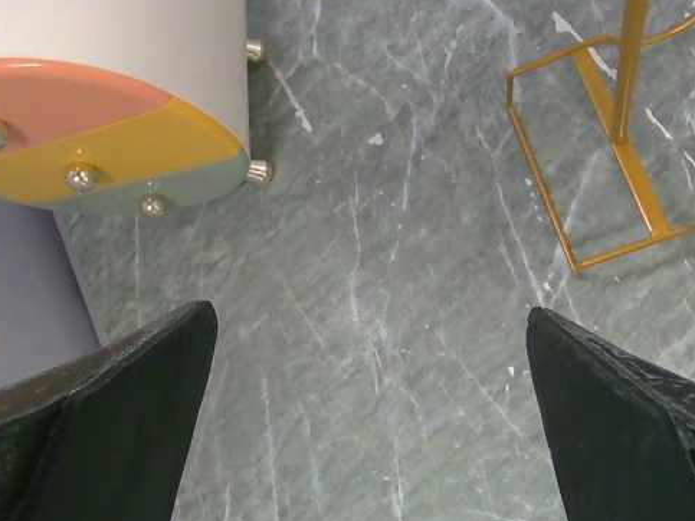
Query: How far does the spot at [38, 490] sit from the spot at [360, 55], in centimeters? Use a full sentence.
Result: distance from the spot at [360, 55] to the spot at [38, 490] is roughly 48.7 centimeters
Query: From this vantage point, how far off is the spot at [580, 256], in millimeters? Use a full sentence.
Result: Measured from the camera, the spot at [580, 256] is 407 millimeters away.
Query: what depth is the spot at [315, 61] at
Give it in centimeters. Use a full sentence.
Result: The distance between the lens and the spot at [315, 61] is 52.5 centimeters.
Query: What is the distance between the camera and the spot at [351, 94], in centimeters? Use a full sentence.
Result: The spot at [351, 94] appears at a camera distance of 50.4 centimeters.
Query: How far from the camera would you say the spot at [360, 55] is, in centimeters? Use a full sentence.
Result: Measured from the camera, the spot at [360, 55] is 50.8 centimeters away.
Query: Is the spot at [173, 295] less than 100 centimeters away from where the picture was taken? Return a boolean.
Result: true
